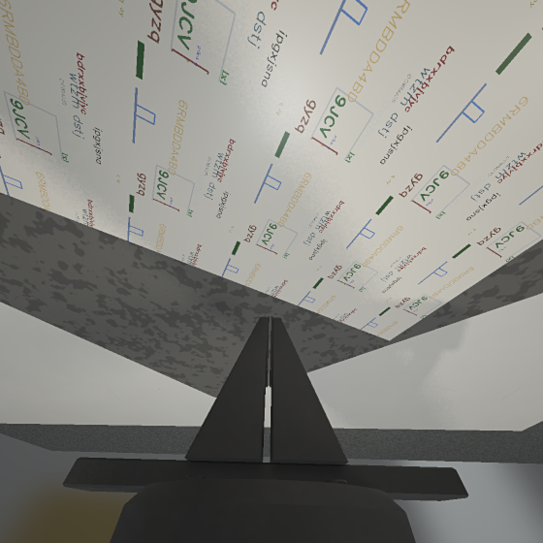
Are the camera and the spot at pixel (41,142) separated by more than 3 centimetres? yes
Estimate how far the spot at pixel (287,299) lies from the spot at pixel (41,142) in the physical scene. 12.8 centimetres
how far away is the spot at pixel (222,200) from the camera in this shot 8.8 centimetres
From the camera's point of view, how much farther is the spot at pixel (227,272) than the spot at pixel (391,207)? 2.5 centimetres
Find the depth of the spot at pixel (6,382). 21.7 centimetres
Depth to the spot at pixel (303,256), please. 10.5 centimetres
